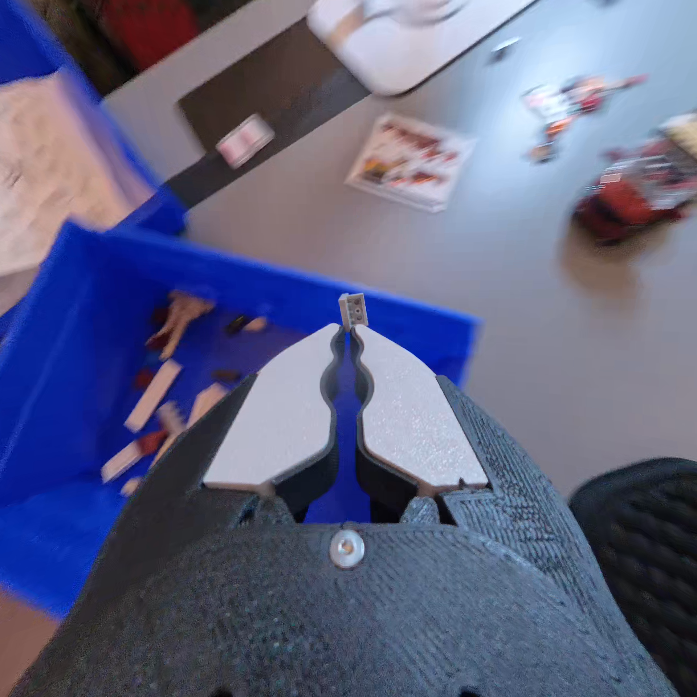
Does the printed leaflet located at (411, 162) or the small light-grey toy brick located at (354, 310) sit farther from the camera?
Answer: Looks like the printed leaflet.
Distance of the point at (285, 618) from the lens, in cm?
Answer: Depth: 4.2 cm.
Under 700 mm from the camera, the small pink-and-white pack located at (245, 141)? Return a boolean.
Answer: True
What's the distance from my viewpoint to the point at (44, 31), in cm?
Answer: Roughly 24.4 cm.
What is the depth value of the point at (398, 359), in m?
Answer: The point at (398, 359) sits about 0.104 m away.
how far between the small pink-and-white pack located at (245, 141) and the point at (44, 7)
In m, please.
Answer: Roughly 2.354 m in a straight line.
